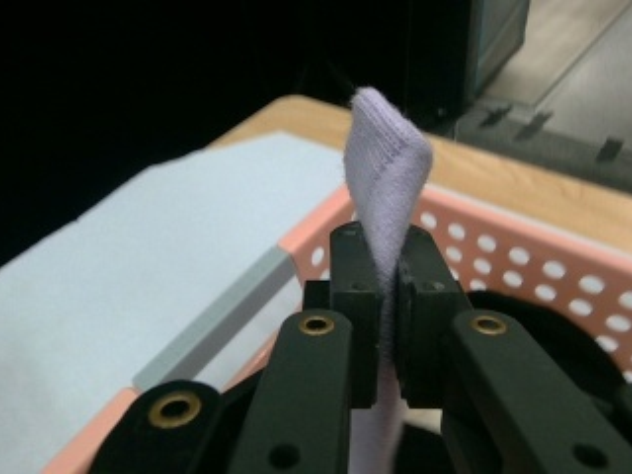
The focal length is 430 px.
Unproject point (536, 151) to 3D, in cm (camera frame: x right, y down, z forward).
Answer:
(71.7, -28.0, 134.9)

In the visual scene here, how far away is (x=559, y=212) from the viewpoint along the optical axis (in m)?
0.29

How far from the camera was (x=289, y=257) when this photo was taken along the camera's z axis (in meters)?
0.19

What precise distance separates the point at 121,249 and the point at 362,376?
30.5 cm

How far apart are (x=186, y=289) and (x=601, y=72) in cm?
189.3

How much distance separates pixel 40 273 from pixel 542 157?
4.547 feet

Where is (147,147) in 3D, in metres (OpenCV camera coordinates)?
(-0.406, -0.218, 1.062)

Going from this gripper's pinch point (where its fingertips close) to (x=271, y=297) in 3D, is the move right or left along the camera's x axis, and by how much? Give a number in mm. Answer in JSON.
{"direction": "left", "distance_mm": 35}

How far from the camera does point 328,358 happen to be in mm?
65

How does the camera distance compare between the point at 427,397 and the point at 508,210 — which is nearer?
the point at 427,397

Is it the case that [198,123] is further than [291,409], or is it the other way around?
[198,123]

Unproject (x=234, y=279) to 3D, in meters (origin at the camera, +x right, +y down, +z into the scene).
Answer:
(-0.055, 0.029, 0.295)

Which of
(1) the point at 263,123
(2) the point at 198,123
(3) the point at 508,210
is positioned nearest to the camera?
(3) the point at 508,210

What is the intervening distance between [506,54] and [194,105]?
4.121 feet

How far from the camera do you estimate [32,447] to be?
23.9cm

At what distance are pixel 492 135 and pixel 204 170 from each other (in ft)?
4.27

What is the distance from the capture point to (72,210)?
0.97 meters

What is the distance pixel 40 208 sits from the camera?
36.37 inches

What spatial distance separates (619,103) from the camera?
143.9cm

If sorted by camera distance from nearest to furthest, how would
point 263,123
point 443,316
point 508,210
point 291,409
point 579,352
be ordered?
1. point 291,409
2. point 443,316
3. point 579,352
4. point 508,210
5. point 263,123

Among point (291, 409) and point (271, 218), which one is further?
point (271, 218)

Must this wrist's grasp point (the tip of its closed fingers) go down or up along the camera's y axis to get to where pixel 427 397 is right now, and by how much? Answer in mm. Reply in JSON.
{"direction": "down", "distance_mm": 24}

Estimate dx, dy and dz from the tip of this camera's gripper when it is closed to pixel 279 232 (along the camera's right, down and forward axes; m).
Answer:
(-0.042, -0.010, 0.207)

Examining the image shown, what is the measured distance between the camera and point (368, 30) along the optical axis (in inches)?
48.89

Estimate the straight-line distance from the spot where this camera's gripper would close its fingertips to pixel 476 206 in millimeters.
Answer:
101

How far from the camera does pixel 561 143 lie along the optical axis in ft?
4.43

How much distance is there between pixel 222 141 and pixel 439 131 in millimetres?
1131
